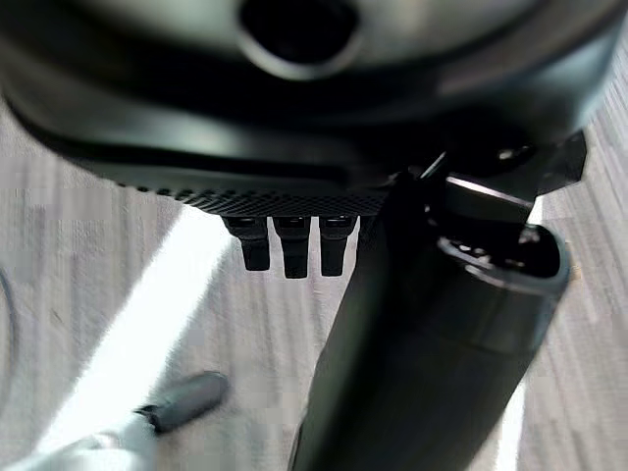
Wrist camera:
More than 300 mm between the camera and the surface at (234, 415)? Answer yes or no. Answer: Yes.
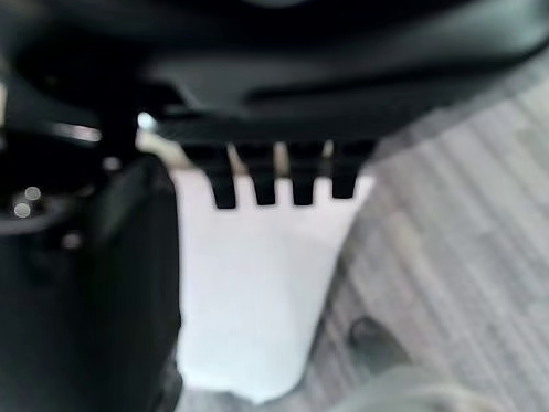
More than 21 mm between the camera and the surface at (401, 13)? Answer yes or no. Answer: Yes.
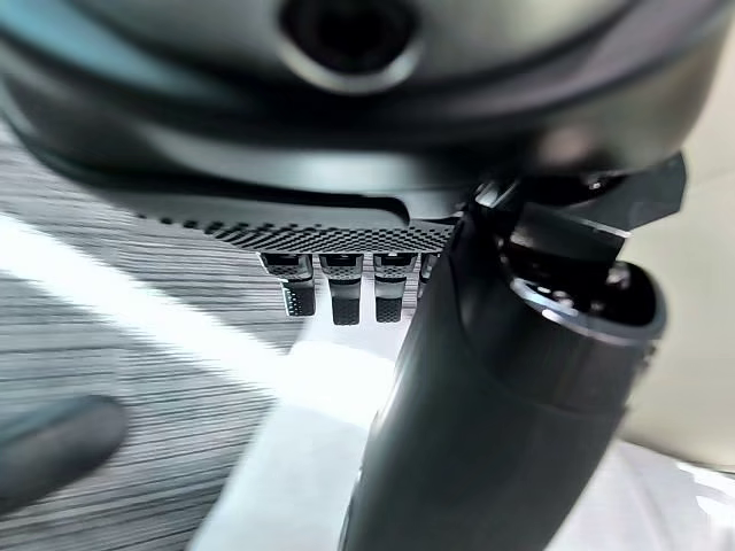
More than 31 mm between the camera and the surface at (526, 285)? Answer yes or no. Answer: Yes.
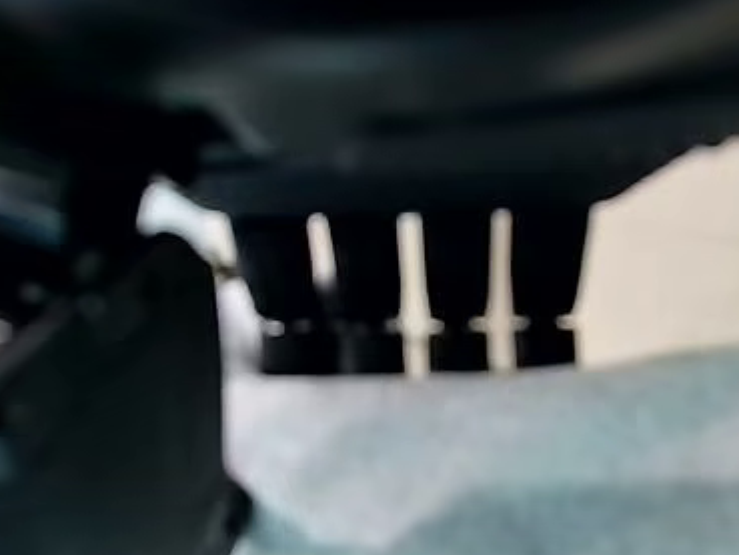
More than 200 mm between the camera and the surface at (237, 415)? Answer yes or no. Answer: No.
